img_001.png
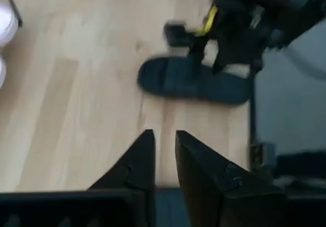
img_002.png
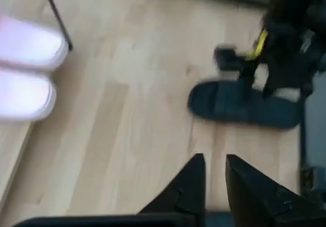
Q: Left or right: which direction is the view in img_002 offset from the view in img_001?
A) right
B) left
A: B)
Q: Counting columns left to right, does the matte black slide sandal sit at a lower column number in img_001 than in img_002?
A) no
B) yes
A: B)
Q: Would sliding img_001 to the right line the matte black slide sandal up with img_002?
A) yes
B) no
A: A)
